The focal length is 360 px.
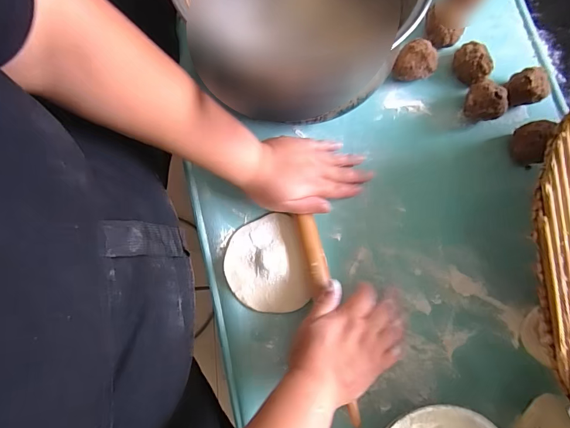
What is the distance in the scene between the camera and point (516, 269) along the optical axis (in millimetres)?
423

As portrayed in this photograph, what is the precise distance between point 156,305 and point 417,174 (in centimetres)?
33.7

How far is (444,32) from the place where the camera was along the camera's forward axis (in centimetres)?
45.5

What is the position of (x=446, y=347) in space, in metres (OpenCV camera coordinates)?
(0.183, 0.152, 0.412)

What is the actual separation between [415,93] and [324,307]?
0.298m

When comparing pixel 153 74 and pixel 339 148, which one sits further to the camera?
pixel 339 148

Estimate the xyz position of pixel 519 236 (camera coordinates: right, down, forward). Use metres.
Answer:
(0.280, 0.027, 0.431)

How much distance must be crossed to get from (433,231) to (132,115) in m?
0.353

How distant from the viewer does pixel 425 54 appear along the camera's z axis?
436mm

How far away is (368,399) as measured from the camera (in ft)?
1.315

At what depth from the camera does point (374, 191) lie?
1.456ft

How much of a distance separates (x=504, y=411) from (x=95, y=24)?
54.1cm

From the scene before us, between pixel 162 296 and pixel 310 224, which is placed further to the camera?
pixel 310 224

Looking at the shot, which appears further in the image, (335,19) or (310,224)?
(335,19)

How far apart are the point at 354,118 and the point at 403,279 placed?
209 mm

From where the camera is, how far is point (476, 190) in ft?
1.471

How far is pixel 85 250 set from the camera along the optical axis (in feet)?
0.773

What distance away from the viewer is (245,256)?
0.424 metres

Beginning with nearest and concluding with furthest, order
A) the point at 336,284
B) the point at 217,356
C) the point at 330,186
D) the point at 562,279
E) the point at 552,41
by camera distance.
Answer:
the point at 562,279, the point at 336,284, the point at 330,186, the point at 552,41, the point at 217,356

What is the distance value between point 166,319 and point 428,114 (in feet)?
1.283

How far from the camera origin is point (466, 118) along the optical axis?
46.5cm

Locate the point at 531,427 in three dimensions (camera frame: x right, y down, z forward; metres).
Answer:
(0.253, 0.219, 0.372)

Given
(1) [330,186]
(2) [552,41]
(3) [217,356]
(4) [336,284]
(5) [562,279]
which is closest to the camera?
(5) [562,279]
